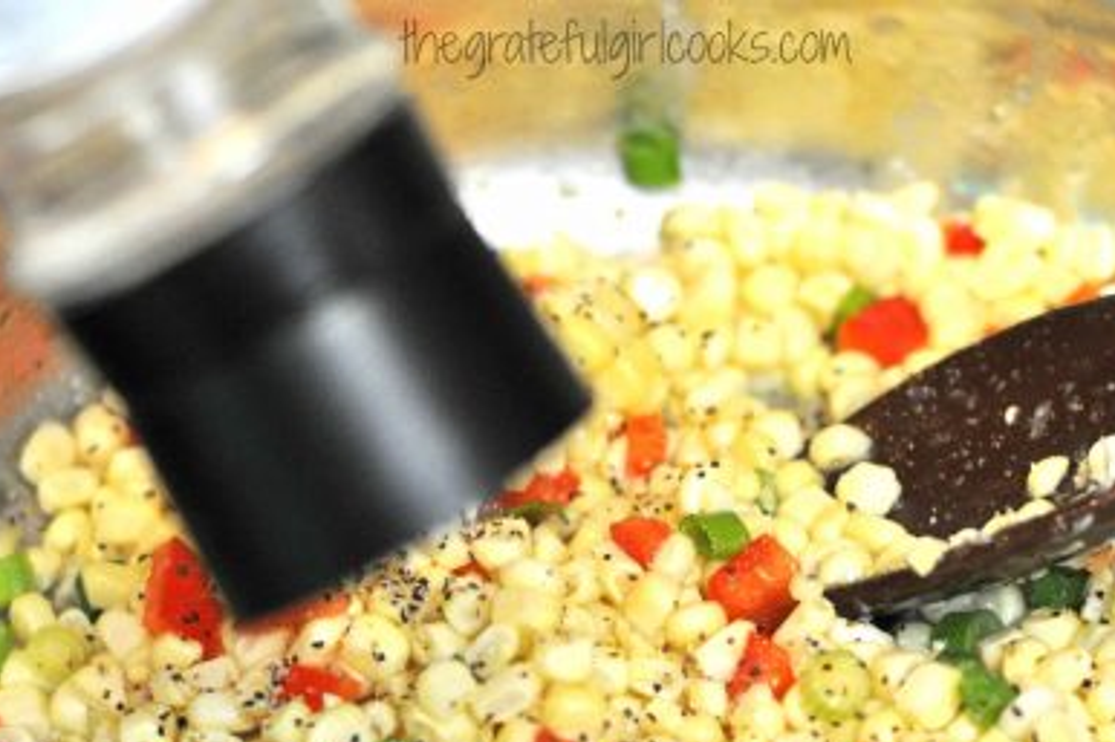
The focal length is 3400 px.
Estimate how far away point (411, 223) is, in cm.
35.0
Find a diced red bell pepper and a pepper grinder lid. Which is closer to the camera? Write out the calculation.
Diced red bell pepper: pixel (183, 599), depth ≈ 48.4 cm
Pepper grinder lid: pixel (333, 373), depth ≈ 34.7 cm
Depths: 34.7 < 48.4
Answer: pepper grinder lid
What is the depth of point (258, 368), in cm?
34.6
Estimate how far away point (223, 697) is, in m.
0.473
